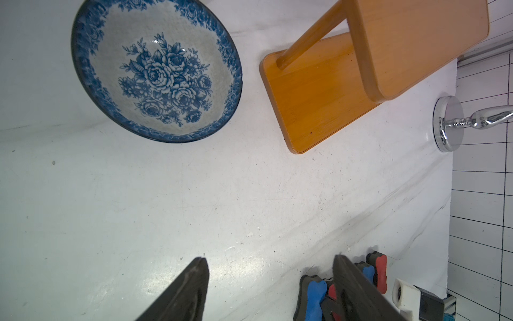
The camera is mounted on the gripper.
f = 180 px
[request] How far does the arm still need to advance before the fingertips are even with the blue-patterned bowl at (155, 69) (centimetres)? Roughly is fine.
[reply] I'd say 13 cm.
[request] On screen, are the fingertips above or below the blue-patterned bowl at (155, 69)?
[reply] The fingertips appear below the blue-patterned bowl at (155, 69) in the 2D image.
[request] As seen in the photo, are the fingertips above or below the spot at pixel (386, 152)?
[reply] The fingertips appear below the spot at pixel (386, 152) in the photo.
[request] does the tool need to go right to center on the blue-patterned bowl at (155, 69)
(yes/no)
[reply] No.
